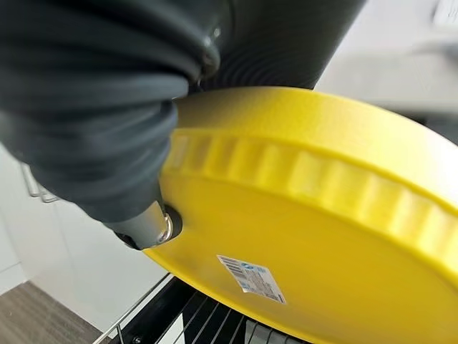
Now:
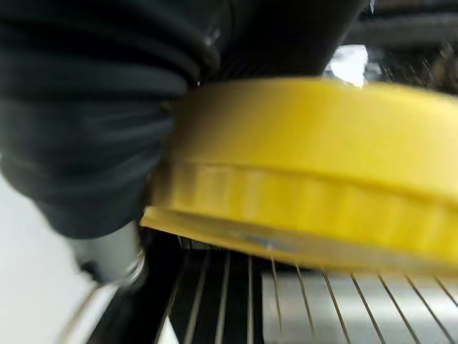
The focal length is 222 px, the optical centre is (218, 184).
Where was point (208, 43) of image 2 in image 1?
on the gripper
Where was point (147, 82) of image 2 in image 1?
on the gripper
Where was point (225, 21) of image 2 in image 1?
on the gripper
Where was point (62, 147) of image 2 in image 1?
on the gripper
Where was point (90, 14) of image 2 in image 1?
on the gripper
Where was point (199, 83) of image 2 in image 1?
on the gripper
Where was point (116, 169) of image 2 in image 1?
on the gripper
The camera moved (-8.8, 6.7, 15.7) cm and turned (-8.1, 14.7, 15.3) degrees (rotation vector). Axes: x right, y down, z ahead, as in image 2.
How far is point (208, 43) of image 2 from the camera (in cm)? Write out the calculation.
Match in image 1: it moves with the camera, so can't triangulate
Depth: about 5.5 cm
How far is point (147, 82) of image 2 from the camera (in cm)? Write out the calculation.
Match in image 1: it moves with the camera, so can't triangulate
Depth: about 5.3 cm
